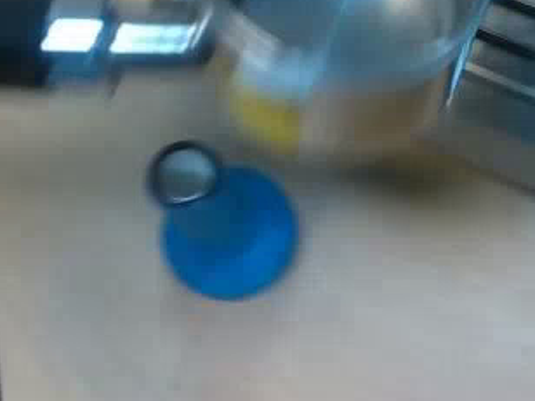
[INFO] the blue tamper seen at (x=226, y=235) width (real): 48 mm
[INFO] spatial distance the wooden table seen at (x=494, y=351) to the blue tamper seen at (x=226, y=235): 102 mm
